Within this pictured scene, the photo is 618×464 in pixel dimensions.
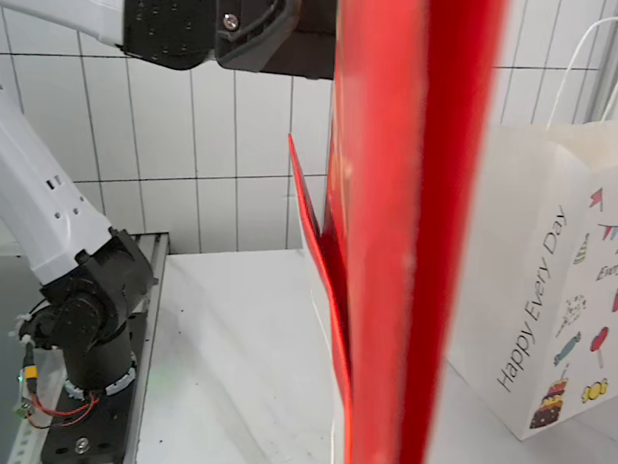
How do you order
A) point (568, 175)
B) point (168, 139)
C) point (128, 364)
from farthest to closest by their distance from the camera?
point (168, 139), point (128, 364), point (568, 175)

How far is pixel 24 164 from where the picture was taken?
443 mm

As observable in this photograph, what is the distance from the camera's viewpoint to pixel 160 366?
579mm

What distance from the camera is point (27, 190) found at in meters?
0.443

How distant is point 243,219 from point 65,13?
1.573ft

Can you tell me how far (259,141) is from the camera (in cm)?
78.1

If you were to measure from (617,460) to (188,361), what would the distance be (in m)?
0.456

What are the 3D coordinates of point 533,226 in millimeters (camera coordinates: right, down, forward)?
(210, -5, 462)

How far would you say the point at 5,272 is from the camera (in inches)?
28.14

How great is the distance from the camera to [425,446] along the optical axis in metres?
0.067

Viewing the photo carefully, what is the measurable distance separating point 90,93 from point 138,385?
0.381 metres

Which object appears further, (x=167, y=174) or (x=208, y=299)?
(x=167, y=174)

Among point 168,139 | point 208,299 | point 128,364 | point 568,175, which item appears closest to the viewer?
point 568,175

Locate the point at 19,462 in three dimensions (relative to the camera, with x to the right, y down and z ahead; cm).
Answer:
(-25.2, 18.8, 47.3)

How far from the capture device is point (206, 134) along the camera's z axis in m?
0.766

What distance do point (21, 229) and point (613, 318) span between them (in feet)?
1.844

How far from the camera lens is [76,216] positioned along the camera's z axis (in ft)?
1.533

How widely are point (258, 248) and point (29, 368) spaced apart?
0.400 m

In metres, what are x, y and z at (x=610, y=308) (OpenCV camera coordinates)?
(0.301, 0.071, 0.489)

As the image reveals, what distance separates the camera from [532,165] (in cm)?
45.6

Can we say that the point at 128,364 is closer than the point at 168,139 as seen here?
Yes

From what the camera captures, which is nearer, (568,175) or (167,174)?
(568,175)

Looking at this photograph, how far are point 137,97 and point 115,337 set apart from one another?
1.143ft
